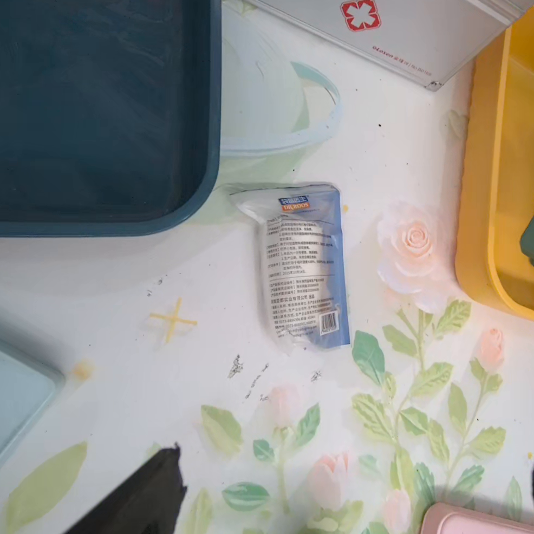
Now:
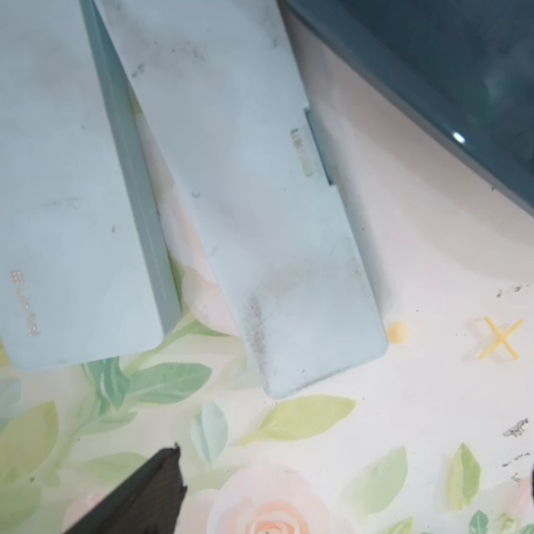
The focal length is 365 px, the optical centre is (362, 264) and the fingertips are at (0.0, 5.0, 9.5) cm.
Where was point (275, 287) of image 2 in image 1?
out of view
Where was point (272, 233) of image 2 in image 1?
out of view
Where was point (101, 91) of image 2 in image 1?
out of view
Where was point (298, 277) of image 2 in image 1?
out of view
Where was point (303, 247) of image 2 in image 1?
out of view
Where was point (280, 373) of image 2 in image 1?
out of view
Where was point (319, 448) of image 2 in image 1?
[78, 499]
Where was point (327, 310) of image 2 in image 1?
out of view
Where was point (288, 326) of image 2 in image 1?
out of view
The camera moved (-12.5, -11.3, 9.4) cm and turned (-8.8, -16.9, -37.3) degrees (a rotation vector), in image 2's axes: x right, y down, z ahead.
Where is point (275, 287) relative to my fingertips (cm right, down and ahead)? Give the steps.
In image 1: out of view, so can't triangulate
Depth by eye ≈ 16.7 cm
Right of the camera = (x − centre x) × depth ÷ focal length = (275 − 362) × 16.7 ÷ 365 = -4.0 cm
Down from the camera = (y − centre y) × depth ÷ focal length = (287 − 264) × 16.7 ÷ 365 = 1.1 cm
Offset = (right, down, depth) − fingertips = (-4.0, 1.1, 16.7) − (0.0, 5.0, 9.5) = (-4.0, -3.9, 7.2) cm
Between the fingers? no
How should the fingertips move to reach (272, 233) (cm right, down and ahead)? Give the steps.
In image 1: out of view, so can't triangulate
Depth by eye ≈ 16.3 cm
Right of the camera = (x − centre x) × depth ÷ focal length = (272 − 362) × 16.3 ÷ 365 = -4.0 cm
Down from the camera = (y − centre y) × depth ÷ focal length = (233 − 264) × 16.3 ÷ 365 = -1.4 cm
Offset = (right, down, depth) − fingertips = (-4.0, -1.4, 16.3) − (0.0, 5.0, 9.5) = (-4.0, -6.4, 6.8) cm
Between the fingers? no
